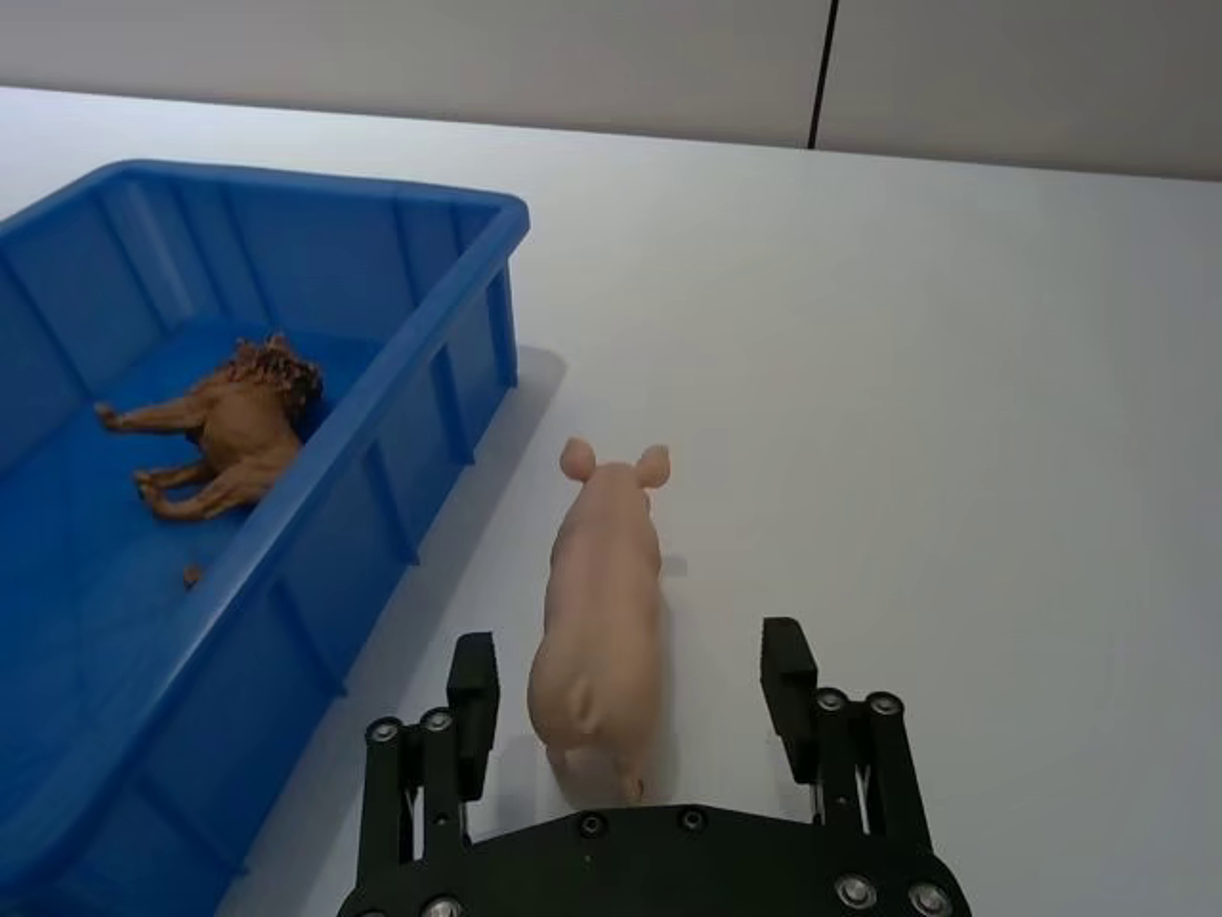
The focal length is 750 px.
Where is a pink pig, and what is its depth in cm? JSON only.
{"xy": [596, 673], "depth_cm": 15.6}
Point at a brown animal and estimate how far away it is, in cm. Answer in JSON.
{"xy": [239, 411], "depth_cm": 25.0}
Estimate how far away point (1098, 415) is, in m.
0.294
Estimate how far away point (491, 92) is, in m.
0.516
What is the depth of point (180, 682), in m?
0.138
